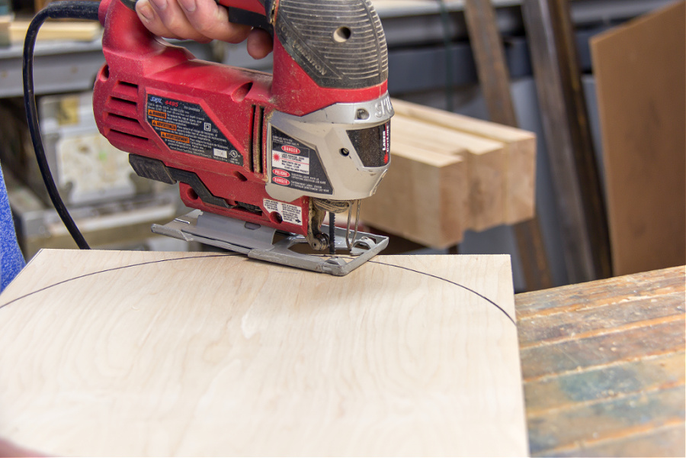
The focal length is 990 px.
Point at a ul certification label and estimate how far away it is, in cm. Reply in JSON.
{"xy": [190, 130], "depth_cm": 66.7}
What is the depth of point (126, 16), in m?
0.679
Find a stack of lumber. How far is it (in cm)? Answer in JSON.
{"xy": [451, 177], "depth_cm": 96.5}
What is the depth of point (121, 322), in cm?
61.9
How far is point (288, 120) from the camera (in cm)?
63.7
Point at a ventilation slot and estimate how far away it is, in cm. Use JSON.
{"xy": [258, 138], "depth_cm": 65.1}
